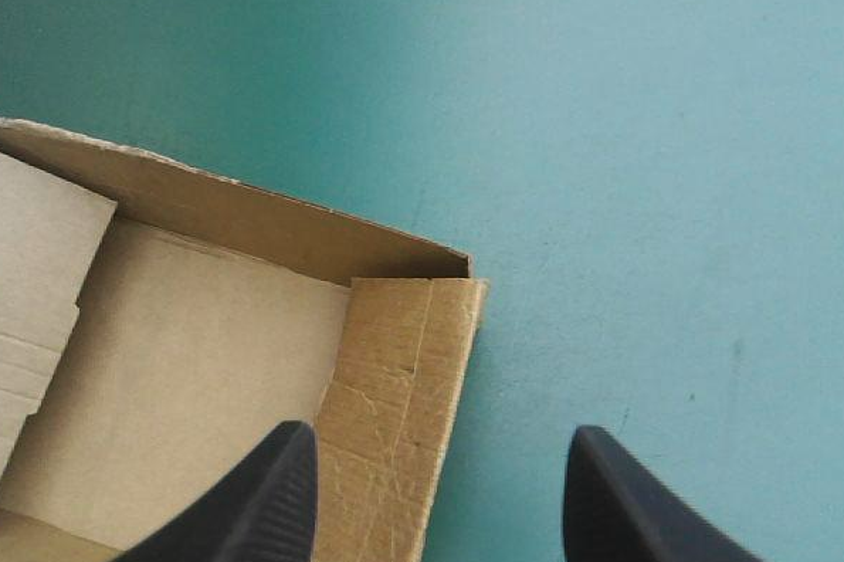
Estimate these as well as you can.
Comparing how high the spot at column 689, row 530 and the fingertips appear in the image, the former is lower.
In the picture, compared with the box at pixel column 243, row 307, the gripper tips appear lower.
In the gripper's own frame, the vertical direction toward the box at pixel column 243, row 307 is down.
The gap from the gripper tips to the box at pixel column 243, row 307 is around 29.7 cm.
